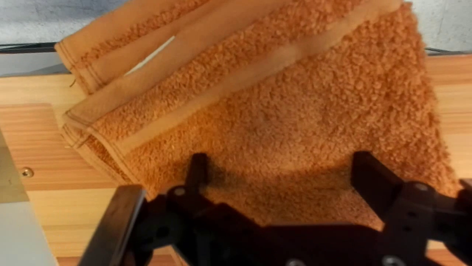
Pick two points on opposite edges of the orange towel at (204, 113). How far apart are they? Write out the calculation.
Actual span ~ 20.5 cm
Edges: (64, 113), (437, 113)
Span in pixels = 437 - 64 = 373 px
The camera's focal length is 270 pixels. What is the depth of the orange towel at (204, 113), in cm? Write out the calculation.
Distance from the camera = focal length * actual span / span in pixels = 270 * 20.5 / 373 = 14.8 cm
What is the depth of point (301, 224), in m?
0.166
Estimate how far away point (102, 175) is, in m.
0.180
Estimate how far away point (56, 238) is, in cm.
20.2
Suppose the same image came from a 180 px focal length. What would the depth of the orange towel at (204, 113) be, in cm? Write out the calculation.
Distance from the camera = focal length * actual span / span in pixels = 180 * 20.5 / 373 = 9.9 cm
